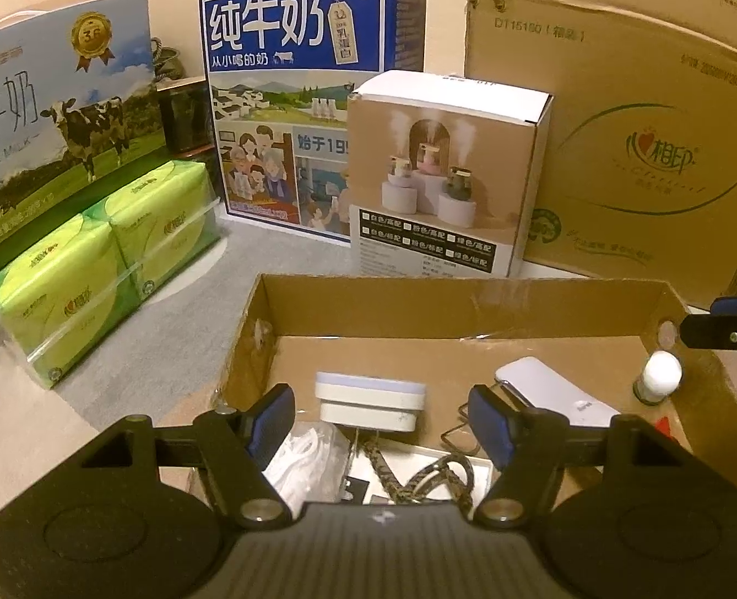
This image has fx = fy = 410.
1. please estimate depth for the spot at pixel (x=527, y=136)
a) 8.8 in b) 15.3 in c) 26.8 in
a) 8.8 in
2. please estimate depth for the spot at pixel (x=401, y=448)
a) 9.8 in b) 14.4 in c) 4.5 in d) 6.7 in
a) 9.8 in
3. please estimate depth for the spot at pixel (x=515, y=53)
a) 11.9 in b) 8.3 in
a) 11.9 in
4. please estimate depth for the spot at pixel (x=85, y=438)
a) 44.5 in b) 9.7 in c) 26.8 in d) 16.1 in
b) 9.7 in
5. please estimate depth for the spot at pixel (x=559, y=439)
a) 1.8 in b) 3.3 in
b) 3.3 in
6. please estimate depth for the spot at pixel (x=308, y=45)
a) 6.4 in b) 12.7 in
b) 12.7 in
